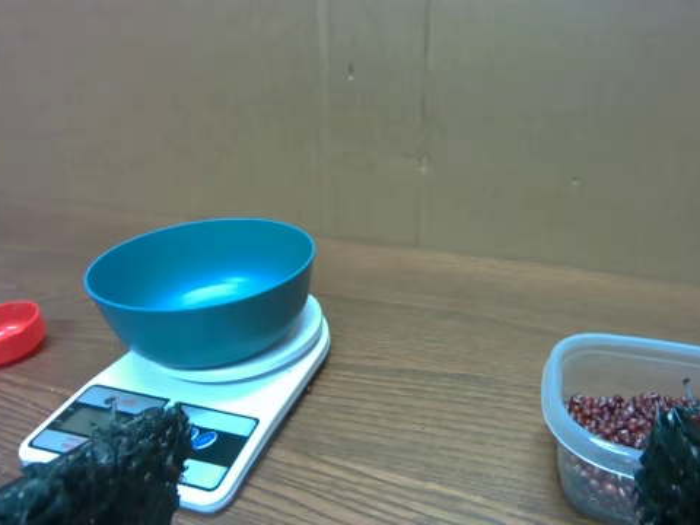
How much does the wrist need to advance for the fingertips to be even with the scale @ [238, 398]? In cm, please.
19.5 centimeters.
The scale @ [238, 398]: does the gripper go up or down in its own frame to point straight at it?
Down.
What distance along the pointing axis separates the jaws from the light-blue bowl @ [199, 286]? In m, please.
0.314 meters.
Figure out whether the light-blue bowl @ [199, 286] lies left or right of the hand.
Left.
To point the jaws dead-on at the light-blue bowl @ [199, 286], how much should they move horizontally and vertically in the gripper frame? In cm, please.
20.7 centimeters to the left, 13.2 centimeters down.
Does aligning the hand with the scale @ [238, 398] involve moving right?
No.
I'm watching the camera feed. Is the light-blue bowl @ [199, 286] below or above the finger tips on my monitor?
Above.
